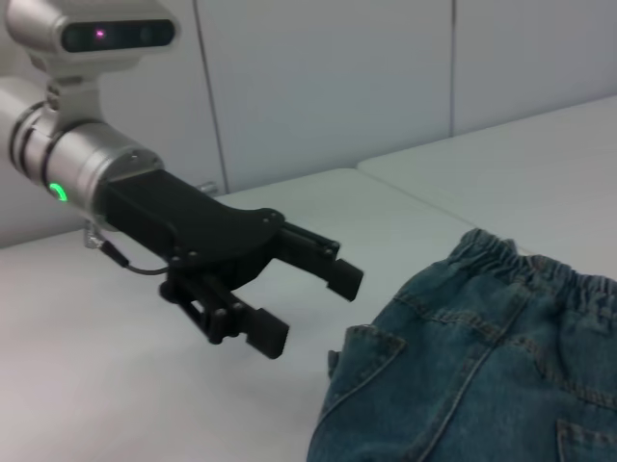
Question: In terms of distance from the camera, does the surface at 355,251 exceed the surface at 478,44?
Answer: No

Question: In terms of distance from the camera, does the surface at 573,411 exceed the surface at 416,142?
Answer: No

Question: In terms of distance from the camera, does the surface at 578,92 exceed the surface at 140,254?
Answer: Yes

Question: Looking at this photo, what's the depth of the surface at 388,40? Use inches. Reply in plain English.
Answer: I'd estimate 34.4 inches.

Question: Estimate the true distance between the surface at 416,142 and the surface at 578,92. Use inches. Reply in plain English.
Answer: That's roughly 13.1 inches.

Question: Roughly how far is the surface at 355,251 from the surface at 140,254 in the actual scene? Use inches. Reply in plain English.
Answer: Best guess: 9.9 inches.

